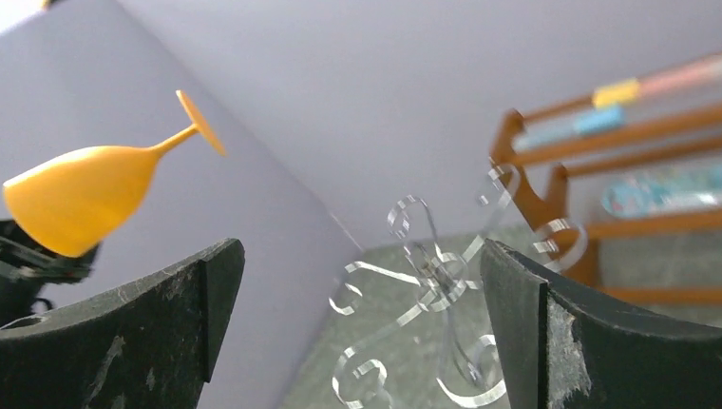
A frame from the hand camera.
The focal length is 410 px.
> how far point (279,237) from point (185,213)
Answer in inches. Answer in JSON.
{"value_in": 9.1}
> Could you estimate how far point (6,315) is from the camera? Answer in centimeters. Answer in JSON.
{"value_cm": 39.1}
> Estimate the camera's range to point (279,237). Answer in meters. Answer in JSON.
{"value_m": 1.039}
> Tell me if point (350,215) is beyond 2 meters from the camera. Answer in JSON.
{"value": false}
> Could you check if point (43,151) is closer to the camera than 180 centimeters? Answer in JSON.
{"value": true}
